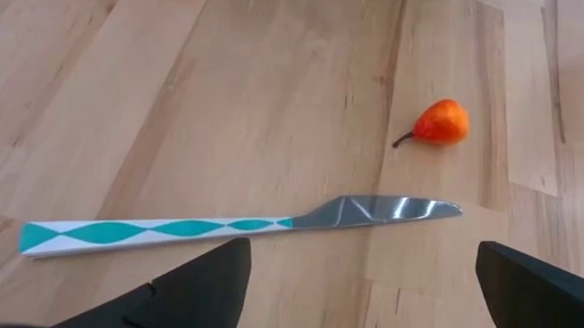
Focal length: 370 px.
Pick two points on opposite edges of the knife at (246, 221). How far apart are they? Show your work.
Actual size ≈ 22.7 cm
Opposite edges: (20, 240), (453, 204)
Apparent size = √((453 − 20)² + (240 − 204)²) = 434 px
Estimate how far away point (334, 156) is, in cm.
22.8
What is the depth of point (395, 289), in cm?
20.7
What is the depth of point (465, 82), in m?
0.28
